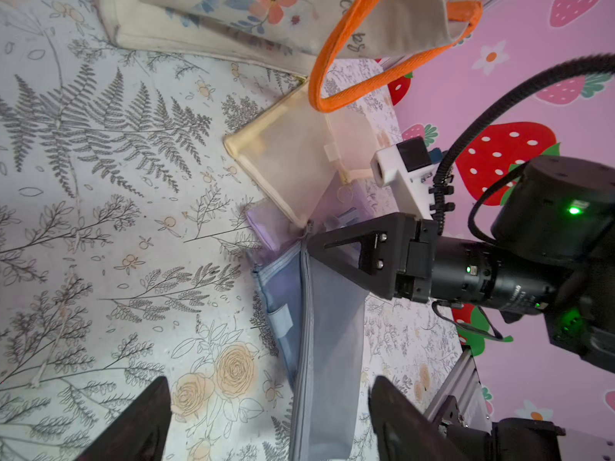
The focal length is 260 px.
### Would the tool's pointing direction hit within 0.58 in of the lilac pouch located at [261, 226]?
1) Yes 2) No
2)

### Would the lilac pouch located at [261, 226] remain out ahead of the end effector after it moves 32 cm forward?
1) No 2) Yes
1)

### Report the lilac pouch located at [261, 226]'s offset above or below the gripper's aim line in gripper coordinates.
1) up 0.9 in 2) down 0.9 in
2)

